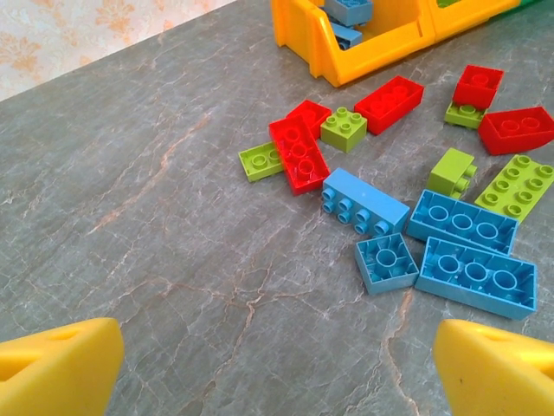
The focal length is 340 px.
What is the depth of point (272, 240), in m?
0.273
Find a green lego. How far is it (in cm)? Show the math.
Pixel: (524, 179)
Opposite edges: (499, 174), (536, 202)
Span in pixels = √((536 − 499)² + (202 − 174)²) = 46 px
Physical span ≈ 3.2 cm
Distance from the camera = focal length × physical span / span in pixels = 340 × 3.2 / 46 = 23.7 cm
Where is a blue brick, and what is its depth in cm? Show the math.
Pixel: (495, 283)
Opposite edges: (473, 306), (487, 252)
Span in pixels = √((487 − 473)² + (306 − 252)²) = 56 px
Physical span ≈ 3.6 cm
Distance from the camera = focal length × physical span / span in pixels = 340 × 3.6 / 56 = 21.9 cm
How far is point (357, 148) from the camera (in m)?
0.320
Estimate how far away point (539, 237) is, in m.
0.243
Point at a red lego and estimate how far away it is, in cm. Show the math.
Pixel: (385, 106)
Opposite edges: (381, 87), (401, 117)
Span in pixels = √((401 − 381)² + (117 − 87)²) = 36 px
Physical span ≈ 3.6 cm
Distance from the camera = focal length × physical span / span in pixels = 340 × 3.6 / 36 = 34.0 cm
